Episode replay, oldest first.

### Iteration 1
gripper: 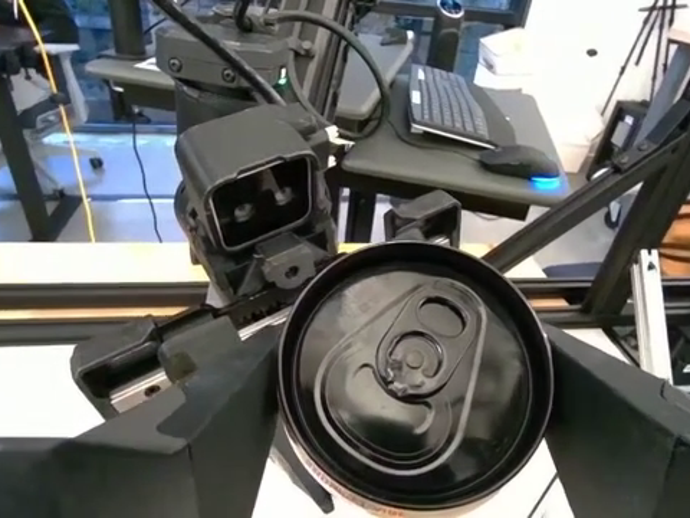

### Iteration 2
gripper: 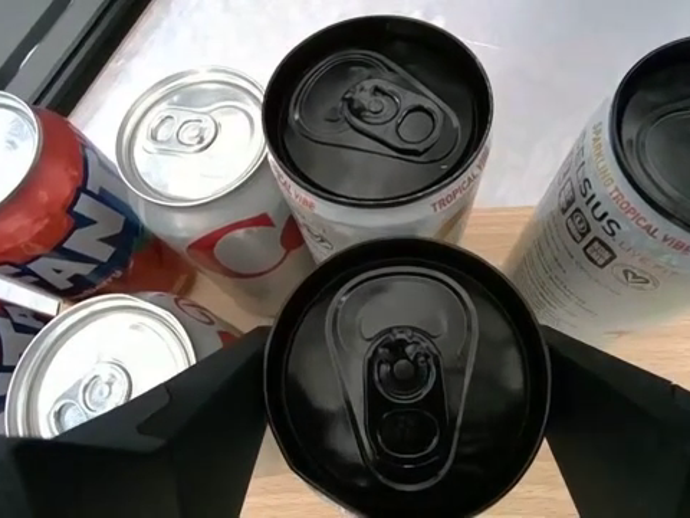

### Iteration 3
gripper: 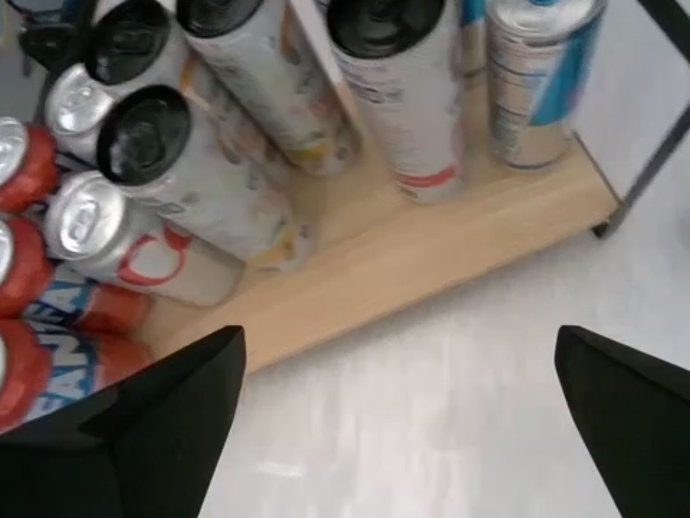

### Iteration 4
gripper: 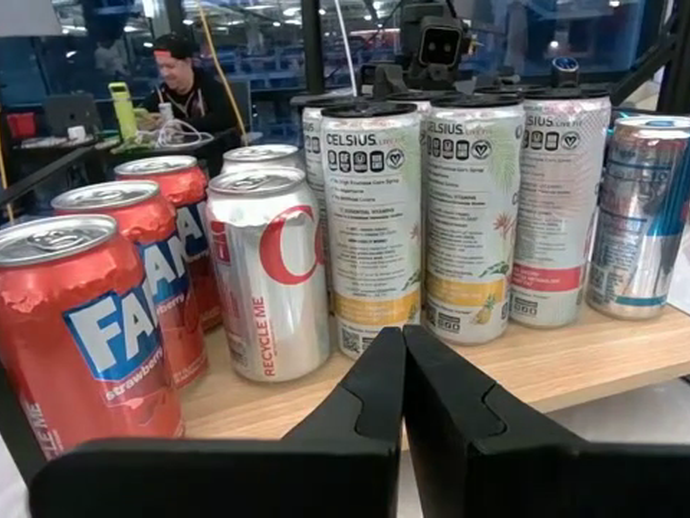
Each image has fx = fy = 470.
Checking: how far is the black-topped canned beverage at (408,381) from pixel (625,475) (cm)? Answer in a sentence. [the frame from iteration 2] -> I get 3.6 cm.
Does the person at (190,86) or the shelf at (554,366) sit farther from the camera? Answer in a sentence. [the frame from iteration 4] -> My answer is the person.
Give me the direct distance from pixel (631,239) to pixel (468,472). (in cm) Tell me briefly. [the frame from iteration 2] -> About 6.5 cm, straight-line.
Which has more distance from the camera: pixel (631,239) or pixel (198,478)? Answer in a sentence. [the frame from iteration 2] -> It's pixel (631,239).
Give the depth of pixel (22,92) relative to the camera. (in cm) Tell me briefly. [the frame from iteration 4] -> Depth: 314.2 cm.
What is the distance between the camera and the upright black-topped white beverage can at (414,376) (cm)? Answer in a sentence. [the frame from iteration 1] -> I'd estimate 9.1 cm.
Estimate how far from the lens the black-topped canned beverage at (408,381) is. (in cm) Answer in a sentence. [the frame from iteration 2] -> The depth is 8.4 cm.
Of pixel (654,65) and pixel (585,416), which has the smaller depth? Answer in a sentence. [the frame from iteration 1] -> Pixel (585,416) is nearer.
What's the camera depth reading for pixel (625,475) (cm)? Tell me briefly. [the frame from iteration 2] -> Roughly 7.0 cm.
